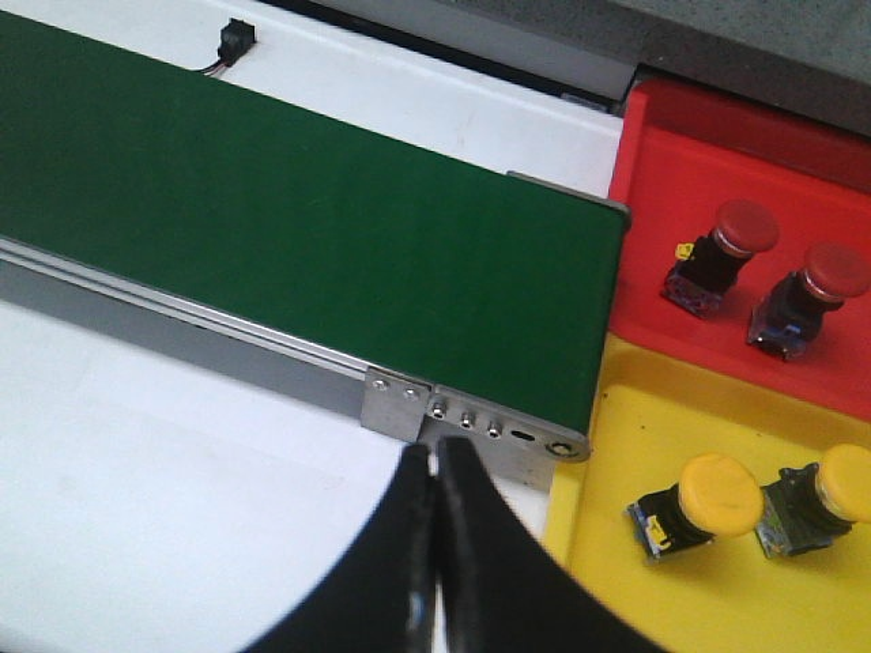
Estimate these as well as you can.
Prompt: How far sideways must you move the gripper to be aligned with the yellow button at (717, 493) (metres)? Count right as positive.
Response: +0.122

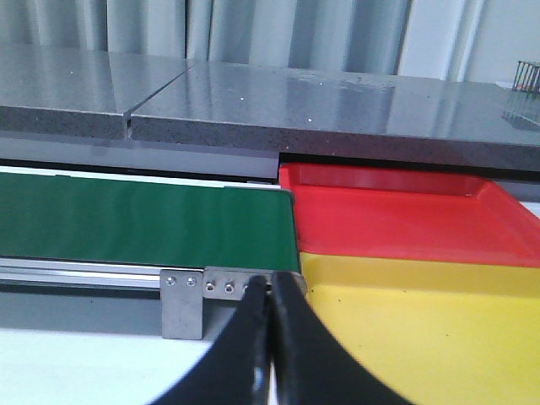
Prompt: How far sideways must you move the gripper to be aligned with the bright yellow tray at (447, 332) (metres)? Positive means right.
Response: +0.155

